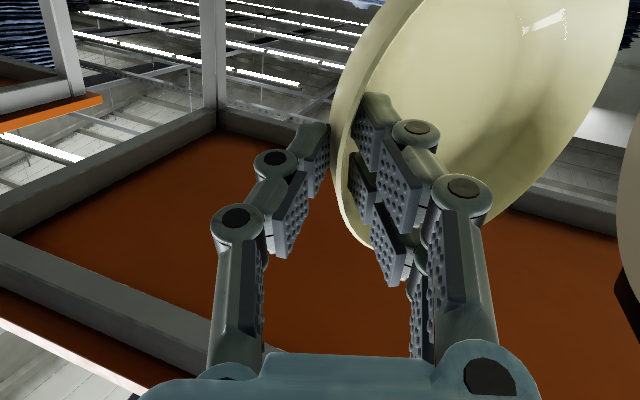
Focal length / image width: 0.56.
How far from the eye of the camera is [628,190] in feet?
0.94

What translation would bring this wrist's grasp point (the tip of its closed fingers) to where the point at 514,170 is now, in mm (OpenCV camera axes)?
(105, 2, 69)

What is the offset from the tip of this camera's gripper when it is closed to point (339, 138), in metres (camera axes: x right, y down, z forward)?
(-0.002, -0.003, -0.017)

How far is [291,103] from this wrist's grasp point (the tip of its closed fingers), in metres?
17.04

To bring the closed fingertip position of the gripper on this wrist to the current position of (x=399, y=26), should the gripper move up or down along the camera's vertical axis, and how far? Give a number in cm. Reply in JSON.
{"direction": "up", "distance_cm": 3.3}

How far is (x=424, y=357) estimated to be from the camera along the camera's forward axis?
87 mm

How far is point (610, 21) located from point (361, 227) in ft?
0.46

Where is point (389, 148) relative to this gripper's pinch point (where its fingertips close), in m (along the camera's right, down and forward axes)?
(0.012, 0.004, -0.037)

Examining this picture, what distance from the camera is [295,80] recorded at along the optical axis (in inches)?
734.74

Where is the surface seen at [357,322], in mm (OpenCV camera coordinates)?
(39, 128, 380)

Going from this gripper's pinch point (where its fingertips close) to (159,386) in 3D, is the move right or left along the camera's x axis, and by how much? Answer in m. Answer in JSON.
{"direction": "left", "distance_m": 0.033}

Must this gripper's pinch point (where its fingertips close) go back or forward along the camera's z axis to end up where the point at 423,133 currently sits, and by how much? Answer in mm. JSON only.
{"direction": "back", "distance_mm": 34}

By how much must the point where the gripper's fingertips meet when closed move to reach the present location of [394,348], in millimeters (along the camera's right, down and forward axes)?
(65, 165, 215)

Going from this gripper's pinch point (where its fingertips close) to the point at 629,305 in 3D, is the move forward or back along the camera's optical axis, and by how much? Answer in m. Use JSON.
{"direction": "forward", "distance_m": 0.116}

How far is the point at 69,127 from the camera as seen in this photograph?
42.093 ft

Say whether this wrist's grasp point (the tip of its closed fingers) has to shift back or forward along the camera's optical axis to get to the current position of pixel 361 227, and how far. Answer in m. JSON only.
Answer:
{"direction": "forward", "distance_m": 0.026}

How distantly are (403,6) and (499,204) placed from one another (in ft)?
0.47

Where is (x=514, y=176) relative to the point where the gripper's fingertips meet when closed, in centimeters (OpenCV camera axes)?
(10.5, 0.5, 6.9)

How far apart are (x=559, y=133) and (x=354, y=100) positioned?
5.71 inches

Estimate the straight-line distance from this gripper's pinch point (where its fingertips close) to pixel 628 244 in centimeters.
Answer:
26.0
